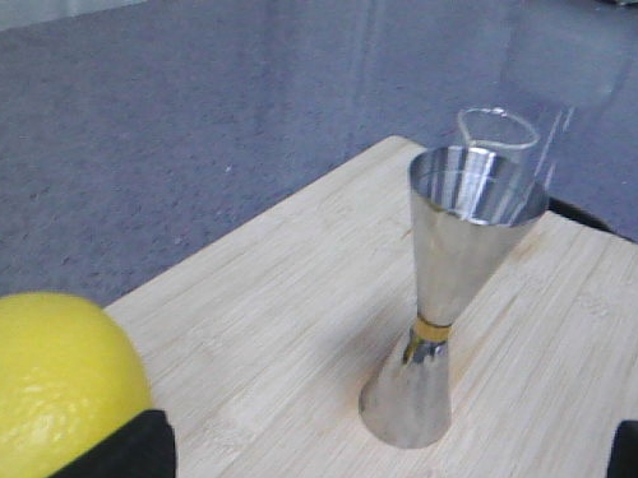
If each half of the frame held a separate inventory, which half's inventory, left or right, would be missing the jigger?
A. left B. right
A.
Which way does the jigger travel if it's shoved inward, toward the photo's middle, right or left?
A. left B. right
A.
